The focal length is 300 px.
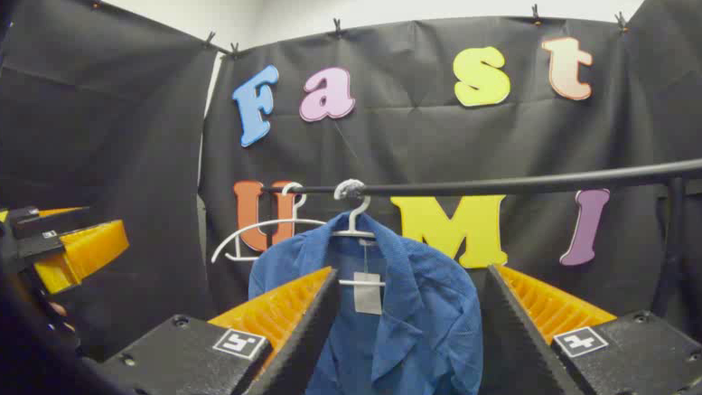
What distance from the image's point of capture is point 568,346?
61 mm

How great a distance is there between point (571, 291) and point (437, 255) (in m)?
0.641

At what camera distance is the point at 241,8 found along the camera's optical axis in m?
1.729

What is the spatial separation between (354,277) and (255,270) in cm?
17.4

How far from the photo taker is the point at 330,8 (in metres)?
1.515

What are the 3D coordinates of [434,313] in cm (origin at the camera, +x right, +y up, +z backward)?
(11.8, -20.9, -40.5)

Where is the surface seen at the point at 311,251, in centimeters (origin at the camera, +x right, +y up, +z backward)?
(-6.3, -9.5, -43.4)

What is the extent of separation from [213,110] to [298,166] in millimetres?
537

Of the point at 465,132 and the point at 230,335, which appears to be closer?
the point at 230,335

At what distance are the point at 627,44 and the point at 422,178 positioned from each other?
0.972m

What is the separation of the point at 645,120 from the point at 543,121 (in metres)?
0.383

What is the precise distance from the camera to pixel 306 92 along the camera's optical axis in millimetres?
984

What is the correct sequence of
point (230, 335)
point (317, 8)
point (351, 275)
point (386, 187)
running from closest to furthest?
point (230, 335), point (386, 187), point (351, 275), point (317, 8)

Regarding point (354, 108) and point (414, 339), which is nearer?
point (414, 339)

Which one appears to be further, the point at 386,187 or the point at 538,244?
the point at 538,244

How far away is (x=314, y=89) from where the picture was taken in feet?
3.190

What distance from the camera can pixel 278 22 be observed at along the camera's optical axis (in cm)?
166.4

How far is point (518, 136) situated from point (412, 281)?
2.075ft

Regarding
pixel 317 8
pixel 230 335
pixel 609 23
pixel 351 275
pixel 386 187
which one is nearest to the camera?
pixel 230 335

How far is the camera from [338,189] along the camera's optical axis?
0.451 m

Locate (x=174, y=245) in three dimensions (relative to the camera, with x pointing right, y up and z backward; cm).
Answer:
(-65.3, -22.0, -90.1)

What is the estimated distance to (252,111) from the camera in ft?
3.460

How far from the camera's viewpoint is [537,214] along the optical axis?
0.705 m
